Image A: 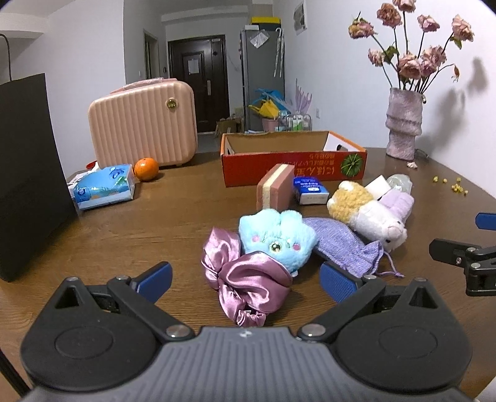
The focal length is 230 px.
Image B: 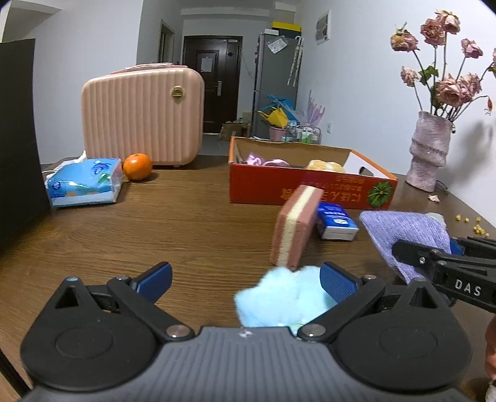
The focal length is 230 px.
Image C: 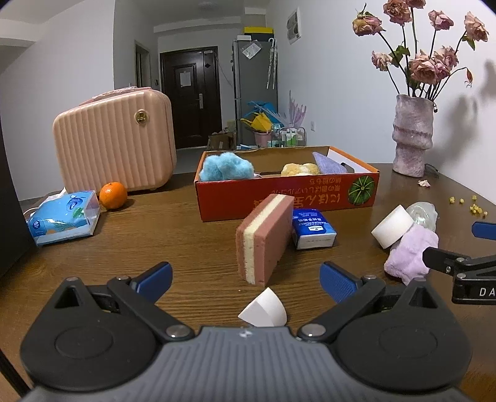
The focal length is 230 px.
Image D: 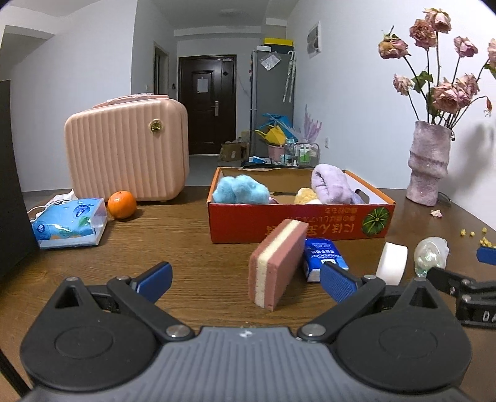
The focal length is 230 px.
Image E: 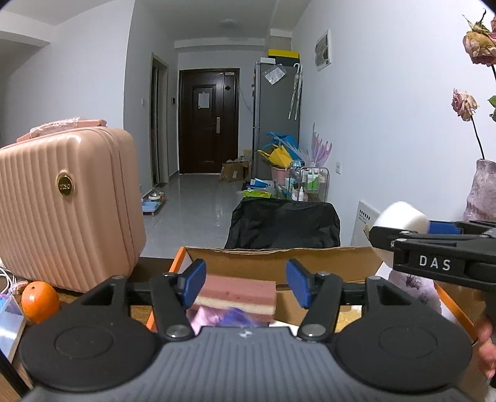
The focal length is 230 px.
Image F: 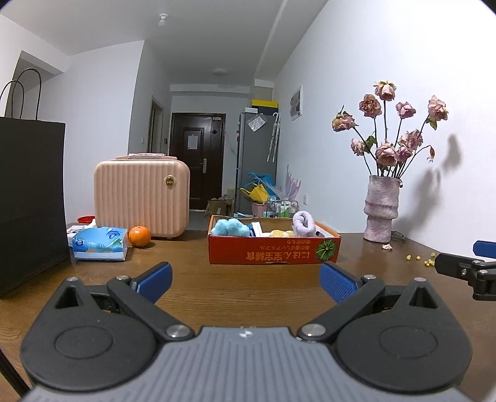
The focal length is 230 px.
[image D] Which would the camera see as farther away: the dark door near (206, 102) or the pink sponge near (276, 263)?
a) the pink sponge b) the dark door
b

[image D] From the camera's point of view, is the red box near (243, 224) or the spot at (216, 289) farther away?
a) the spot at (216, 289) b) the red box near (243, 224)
b

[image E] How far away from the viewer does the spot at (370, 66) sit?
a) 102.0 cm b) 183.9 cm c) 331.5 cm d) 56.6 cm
a

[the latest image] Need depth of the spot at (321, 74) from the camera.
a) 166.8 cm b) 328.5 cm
a

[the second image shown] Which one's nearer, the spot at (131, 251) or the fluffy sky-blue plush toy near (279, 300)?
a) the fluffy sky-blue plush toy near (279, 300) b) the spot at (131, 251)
a

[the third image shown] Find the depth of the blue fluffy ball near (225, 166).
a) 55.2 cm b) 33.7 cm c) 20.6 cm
b

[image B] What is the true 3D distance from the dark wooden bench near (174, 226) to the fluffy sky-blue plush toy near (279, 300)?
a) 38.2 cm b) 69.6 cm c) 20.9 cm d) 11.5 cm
c

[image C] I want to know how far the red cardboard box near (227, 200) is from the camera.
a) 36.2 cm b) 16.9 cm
a

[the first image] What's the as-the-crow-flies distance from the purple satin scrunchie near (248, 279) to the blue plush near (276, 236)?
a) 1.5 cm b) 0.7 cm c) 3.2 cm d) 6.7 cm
d

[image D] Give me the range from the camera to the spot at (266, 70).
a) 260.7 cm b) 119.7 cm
a

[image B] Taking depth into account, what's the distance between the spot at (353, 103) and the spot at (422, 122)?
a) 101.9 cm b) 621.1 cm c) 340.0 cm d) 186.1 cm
a

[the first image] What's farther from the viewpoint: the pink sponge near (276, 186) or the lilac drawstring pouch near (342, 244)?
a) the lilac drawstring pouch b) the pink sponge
b

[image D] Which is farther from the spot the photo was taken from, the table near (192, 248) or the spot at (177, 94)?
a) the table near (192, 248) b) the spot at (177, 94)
b

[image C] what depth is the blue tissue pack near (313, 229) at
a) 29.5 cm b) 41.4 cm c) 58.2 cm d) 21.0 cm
a

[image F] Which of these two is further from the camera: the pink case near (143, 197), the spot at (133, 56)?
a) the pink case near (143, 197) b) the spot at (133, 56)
b

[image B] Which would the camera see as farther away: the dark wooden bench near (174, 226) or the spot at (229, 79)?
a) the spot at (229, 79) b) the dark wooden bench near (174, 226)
a

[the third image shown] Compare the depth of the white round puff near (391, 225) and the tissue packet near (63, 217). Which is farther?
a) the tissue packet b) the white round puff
a

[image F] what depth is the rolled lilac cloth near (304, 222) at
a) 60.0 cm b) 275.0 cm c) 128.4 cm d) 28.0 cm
a

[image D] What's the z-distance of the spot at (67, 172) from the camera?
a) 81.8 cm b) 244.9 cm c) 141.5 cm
b

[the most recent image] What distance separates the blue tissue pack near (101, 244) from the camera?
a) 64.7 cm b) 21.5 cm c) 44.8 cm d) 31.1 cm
c

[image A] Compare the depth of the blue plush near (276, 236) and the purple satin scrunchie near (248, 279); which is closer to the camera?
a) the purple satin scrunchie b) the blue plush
a

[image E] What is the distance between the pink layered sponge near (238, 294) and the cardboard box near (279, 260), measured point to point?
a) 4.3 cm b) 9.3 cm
b

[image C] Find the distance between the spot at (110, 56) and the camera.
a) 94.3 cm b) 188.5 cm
b

